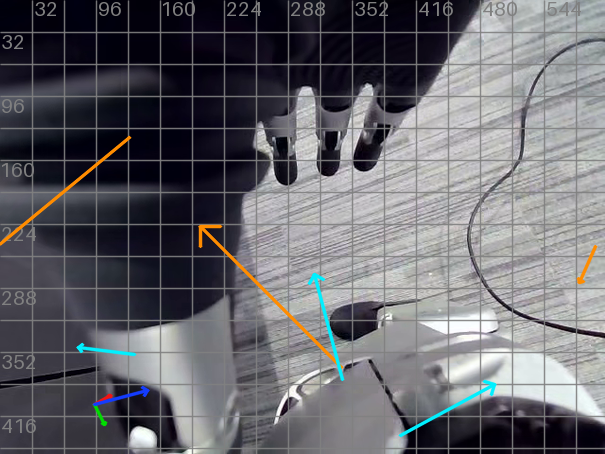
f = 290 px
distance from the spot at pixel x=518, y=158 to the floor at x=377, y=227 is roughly 11.8 inches
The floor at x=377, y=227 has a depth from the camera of 24.8 inches.
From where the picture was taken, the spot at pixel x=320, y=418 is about 4.6 inches away.
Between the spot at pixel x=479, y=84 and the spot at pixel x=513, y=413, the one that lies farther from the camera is the spot at pixel x=479, y=84.
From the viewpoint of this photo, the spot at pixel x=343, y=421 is 4.5 inches away.
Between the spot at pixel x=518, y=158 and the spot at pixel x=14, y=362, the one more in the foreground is the spot at pixel x=14, y=362.
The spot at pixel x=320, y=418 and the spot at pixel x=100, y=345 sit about 3.6 inches from each other.
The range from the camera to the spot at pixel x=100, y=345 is 2.5 inches.
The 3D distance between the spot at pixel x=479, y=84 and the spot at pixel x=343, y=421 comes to 30.1 inches.
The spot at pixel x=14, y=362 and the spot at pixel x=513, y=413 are 12.7 inches apart.
